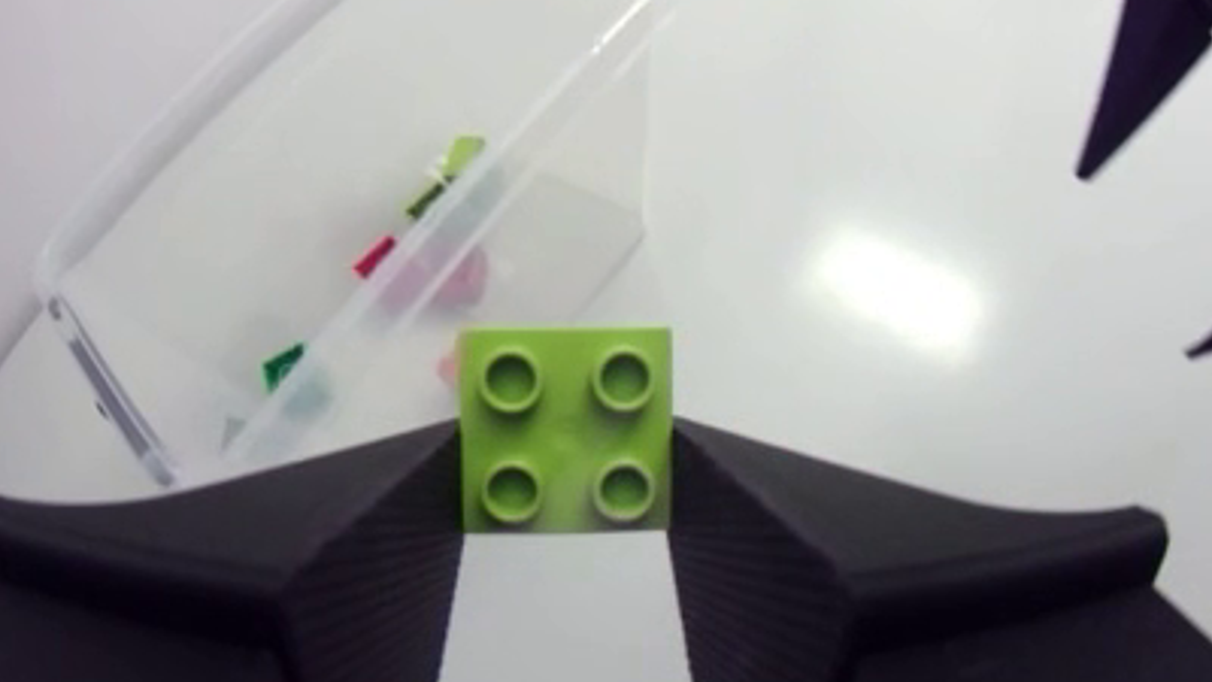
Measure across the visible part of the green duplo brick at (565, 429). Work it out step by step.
Physical size ≈ 3.1 cm
Opposite edges: (565, 328), (565, 531)
Size in the image = 531 − 328 = 203 px
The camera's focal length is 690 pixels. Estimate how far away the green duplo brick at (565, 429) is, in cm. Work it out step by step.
Distance from the camera = focal length × physical size ÷ size in the image = 690 × 3.1 ÷ 203 = 10.5 cm
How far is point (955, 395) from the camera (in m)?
0.313
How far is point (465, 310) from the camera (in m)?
0.271
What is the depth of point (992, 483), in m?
0.284
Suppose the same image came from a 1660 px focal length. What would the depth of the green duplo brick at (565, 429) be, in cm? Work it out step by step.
Distance from the camera = focal length × physical size ÷ size in the image = 1660 × 3.1 ÷ 203 = 25.3 cm
